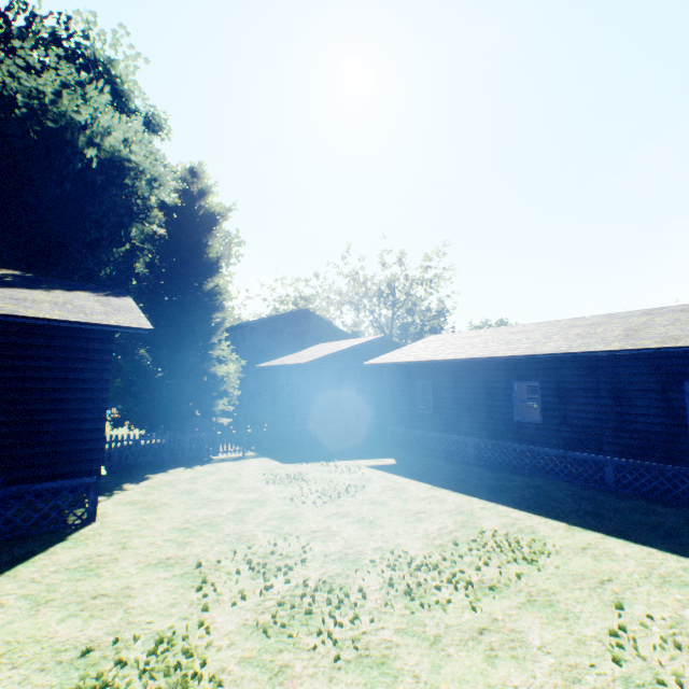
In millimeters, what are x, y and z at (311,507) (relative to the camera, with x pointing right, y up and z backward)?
(-881, -4376, -9242)

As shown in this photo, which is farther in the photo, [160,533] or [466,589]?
[160,533]

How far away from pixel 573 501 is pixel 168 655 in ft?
35.3

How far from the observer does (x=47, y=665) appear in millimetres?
3973

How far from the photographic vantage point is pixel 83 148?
58.7ft

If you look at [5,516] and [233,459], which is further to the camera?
[233,459]

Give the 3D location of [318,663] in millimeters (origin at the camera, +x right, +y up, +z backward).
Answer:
(-312, -3771, -4070)

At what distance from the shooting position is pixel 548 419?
12836 mm

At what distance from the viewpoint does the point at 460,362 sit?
1592 cm

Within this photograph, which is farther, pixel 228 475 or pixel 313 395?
pixel 313 395

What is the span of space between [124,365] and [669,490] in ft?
70.8

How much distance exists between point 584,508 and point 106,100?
25198 mm

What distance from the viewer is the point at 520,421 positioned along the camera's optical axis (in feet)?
44.6

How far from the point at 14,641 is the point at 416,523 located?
7.10m

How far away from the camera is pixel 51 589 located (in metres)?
5.42

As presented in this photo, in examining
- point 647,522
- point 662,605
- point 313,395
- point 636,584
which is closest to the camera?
point 662,605

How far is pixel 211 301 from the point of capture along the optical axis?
1941 centimetres

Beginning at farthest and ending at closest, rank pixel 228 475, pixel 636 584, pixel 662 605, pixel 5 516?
pixel 228 475 → pixel 5 516 → pixel 636 584 → pixel 662 605

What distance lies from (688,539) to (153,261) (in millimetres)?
21980

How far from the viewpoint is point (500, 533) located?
7.82 m

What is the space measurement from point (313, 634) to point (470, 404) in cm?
1240

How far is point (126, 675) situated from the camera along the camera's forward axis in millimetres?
3828

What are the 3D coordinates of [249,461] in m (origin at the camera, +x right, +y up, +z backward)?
(-4.04, -4.96, -14.62)
